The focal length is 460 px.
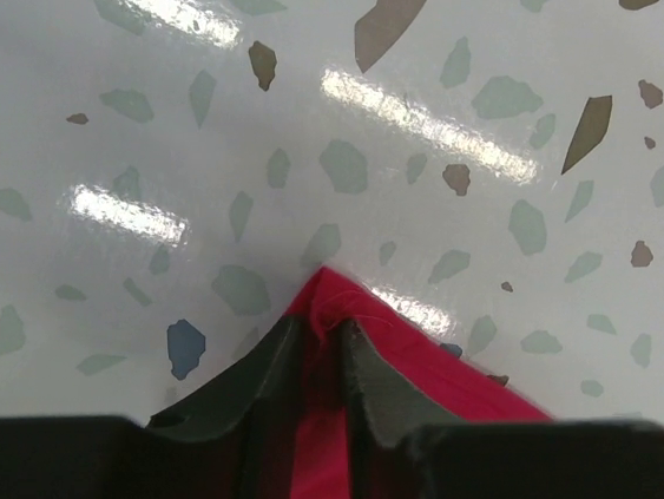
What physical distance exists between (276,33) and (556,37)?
8.3 cm

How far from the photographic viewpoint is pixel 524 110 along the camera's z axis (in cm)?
14.0

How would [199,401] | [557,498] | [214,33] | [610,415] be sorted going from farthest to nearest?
[610,415]
[214,33]
[199,401]
[557,498]

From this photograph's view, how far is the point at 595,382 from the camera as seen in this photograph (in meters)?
0.18

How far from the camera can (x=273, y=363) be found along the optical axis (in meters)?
0.10

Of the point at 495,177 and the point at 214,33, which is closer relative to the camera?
the point at 214,33

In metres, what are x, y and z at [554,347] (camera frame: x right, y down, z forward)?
(0.084, 0.037, 0.170)

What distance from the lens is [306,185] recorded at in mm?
139

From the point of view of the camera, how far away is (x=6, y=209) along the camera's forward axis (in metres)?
0.13

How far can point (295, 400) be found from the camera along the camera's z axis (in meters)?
0.12

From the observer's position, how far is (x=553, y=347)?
0.556ft

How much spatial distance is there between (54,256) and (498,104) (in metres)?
0.14

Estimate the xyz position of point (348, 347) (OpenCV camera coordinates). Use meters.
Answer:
(0.004, 0.024, 0.113)

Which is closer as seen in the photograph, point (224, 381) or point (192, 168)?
point (224, 381)

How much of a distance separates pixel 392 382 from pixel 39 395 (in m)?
0.12

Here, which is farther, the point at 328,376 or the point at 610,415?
the point at 610,415

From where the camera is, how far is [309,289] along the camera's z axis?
0.15 metres

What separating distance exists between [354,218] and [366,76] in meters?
0.04

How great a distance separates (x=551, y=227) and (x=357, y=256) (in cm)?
6.7

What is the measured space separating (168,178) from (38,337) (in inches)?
2.58

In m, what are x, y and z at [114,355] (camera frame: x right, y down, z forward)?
(-0.070, 0.034, 0.149)

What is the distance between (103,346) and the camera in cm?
14.7

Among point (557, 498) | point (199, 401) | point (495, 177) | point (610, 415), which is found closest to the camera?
point (557, 498)
